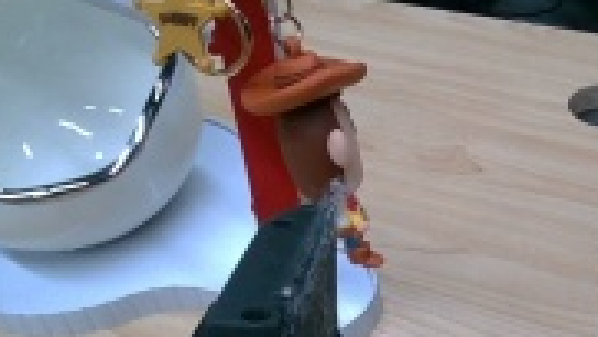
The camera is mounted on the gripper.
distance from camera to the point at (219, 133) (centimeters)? 44.0 cm
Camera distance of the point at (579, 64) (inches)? 18.0 in
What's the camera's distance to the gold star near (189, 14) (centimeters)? 21.4 cm
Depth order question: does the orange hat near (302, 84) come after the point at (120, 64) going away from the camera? no
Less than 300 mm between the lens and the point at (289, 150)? yes
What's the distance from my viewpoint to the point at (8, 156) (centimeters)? 39.1 cm
